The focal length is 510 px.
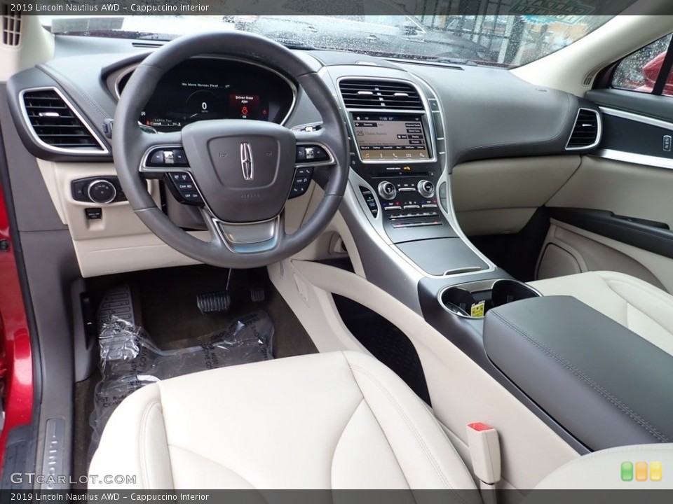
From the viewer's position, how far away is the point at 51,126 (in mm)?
1182

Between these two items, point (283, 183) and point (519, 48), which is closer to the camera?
point (283, 183)

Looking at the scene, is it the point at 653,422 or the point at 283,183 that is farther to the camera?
the point at 283,183

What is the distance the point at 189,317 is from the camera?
6.23 ft

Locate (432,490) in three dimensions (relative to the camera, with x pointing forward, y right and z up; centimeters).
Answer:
(81, 15, -38)

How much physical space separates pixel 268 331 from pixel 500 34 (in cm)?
141

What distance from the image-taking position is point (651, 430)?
68 centimetres

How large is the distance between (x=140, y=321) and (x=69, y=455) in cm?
56

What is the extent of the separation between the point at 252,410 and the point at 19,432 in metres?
0.83

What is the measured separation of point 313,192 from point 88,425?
3.08ft

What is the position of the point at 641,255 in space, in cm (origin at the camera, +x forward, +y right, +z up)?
(182, 109, -1)

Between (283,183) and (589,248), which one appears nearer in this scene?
(283,183)

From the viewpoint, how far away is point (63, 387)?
4.86 feet

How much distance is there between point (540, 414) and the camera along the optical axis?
0.85 m

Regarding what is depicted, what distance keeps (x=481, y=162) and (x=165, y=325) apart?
128 cm

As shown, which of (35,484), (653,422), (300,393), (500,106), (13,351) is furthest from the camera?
(500,106)

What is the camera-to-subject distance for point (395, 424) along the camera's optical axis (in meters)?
0.93

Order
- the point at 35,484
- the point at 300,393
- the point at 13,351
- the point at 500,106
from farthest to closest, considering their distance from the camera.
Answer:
the point at 500,106 → the point at 13,351 → the point at 35,484 → the point at 300,393

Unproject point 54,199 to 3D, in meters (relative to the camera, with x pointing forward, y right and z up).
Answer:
(1.31, -0.72, 0.14)

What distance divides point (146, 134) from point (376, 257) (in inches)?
24.4

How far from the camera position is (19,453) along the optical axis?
1.30 m

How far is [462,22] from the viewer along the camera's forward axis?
1.75 metres

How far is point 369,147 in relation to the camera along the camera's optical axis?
1464 mm
